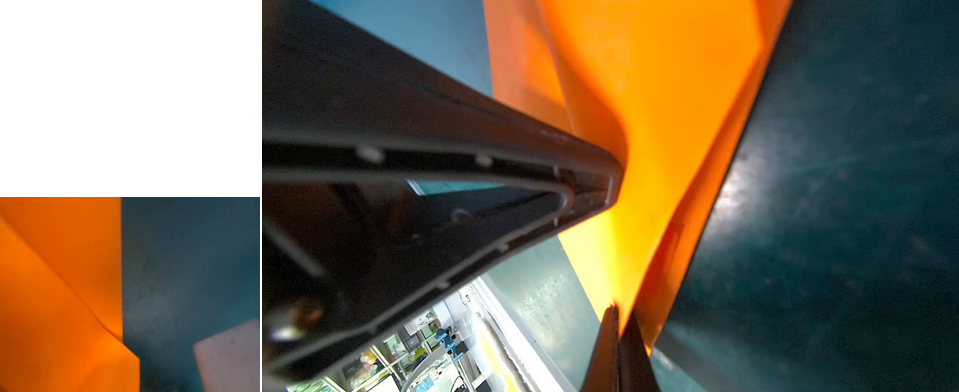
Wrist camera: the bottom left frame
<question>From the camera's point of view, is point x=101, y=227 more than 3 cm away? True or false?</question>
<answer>True.</answer>
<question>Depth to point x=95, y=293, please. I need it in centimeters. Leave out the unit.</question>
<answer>7.5</answer>
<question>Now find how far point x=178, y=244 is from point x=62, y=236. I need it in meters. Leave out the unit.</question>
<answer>0.068</answer>
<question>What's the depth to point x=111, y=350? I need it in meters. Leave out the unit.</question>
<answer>0.085</answer>
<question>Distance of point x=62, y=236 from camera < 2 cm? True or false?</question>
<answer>False.</answer>
